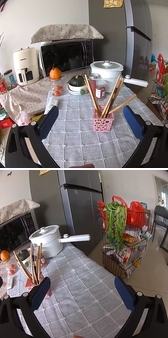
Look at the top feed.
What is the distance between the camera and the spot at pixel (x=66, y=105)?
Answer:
17.8 inches
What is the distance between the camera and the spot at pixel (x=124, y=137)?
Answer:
9.4 inches
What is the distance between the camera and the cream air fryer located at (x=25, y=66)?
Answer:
18.5 inches
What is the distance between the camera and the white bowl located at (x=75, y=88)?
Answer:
19.4 inches
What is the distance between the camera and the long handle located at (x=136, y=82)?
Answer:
17.3 inches
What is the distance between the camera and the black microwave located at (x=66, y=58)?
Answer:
23.0 inches
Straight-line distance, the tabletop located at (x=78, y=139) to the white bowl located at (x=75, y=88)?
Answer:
11.9 inches
